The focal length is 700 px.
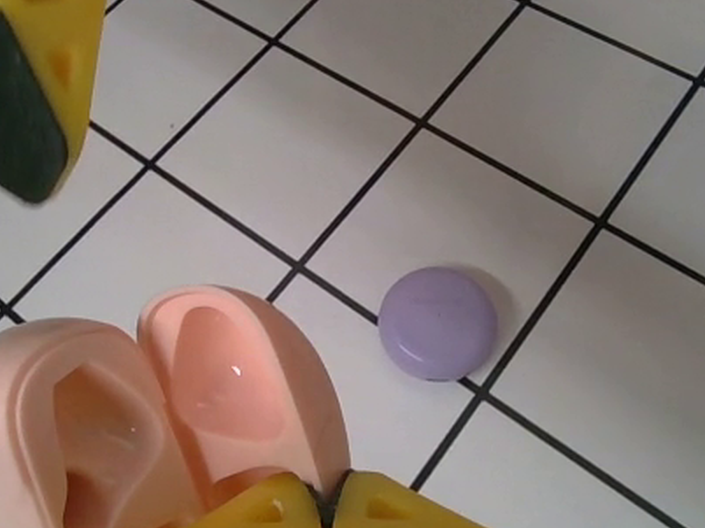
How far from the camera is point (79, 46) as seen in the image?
0.10 metres

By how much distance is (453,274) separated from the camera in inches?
11.74

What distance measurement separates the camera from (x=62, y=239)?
33.5cm

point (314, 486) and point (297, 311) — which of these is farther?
point (297, 311)

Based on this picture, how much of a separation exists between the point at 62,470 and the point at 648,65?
0.37 m

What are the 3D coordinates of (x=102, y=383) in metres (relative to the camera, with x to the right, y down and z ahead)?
(-0.030, 0.014, 0.081)

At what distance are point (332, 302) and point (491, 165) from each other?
105 mm

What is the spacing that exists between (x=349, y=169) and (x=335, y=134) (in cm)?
2.3

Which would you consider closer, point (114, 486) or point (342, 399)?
point (114, 486)

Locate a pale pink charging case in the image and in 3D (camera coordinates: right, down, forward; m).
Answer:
(139,432), at (-0.027, 0.021, 0.085)

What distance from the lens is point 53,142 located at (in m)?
0.09

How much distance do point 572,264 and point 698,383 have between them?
70 millimetres

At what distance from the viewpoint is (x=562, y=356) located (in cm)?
29.8

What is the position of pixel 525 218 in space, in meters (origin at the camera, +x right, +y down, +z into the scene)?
(0.080, -0.021, 0.329)

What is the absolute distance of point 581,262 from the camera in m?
0.32

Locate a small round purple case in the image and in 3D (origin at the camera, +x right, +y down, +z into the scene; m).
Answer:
[439, 321], at (0.035, 0.024, 0.287)

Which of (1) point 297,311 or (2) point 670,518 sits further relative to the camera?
(1) point 297,311

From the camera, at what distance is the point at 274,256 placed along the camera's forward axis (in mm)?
326

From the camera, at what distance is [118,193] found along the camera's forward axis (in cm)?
34.6
